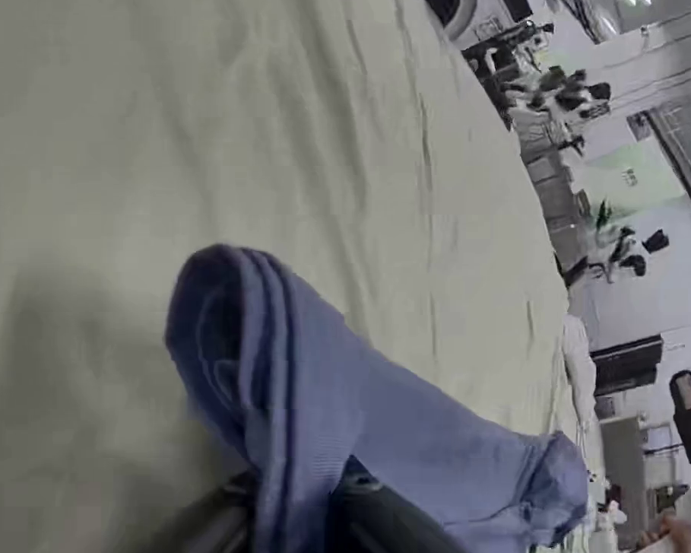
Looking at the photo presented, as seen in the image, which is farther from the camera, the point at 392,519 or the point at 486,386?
the point at 486,386

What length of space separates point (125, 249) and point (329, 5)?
30.8 centimetres

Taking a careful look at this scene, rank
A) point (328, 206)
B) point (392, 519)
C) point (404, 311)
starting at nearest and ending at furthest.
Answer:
point (392, 519) < point (328, 206) < point (404, 311)

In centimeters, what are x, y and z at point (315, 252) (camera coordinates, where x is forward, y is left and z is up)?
(23.5, 1.6, 1.3)

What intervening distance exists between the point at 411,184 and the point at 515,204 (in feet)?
1.478

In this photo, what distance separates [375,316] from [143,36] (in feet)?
0.669

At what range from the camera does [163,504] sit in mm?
128

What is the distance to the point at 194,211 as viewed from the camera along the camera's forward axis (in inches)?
6.80

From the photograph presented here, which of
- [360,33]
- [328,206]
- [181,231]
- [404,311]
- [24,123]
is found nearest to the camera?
[24,123]

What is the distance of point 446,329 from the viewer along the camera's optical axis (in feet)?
1.181

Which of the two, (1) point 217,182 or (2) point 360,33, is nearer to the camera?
(1) point 217,182

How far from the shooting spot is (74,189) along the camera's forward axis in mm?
129

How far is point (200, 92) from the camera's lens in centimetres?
18.8

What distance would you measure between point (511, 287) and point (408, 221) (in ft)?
0.944

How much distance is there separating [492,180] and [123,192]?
0.575m

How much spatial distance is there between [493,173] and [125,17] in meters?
0.602

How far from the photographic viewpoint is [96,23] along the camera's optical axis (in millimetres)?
142

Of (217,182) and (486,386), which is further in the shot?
(486,386)

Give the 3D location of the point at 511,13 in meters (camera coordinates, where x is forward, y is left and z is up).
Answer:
(1.345, -0.637, 0.955)

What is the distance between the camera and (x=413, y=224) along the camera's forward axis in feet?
1.142

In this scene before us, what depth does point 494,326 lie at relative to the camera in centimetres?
46.8

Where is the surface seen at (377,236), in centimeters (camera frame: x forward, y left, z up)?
(29.4, -2.2, 2.7)

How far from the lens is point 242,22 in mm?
227
